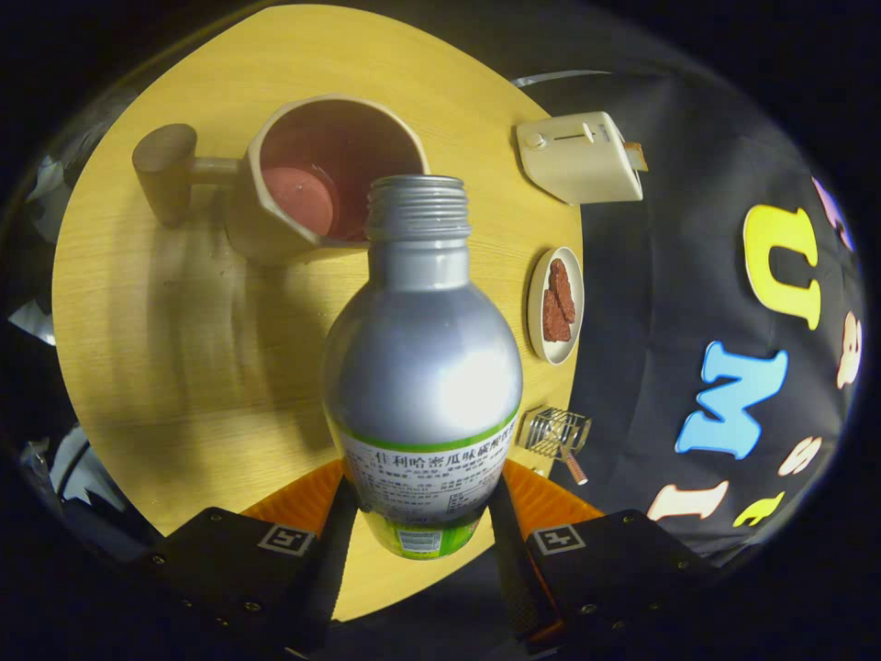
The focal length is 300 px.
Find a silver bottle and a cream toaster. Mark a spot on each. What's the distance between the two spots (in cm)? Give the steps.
Silver bottle: at (420, 367), depth ≈ 7.3 cm
Cream toaster: at (581, 156), depth ≈ 29.1 cm
Gap across the image ≈ 36.5 cm
Depth gap = 29.1 − 7.3 = 21.8 cm
Distance = √(gap across the image² + depth gap²) = √(36.5² + 21.8²) = 42.5 cm
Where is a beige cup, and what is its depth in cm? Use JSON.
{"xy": [324, 179], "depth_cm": 20.7}
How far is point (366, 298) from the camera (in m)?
0.083
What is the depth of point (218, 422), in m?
0.205
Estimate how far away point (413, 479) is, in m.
0.084
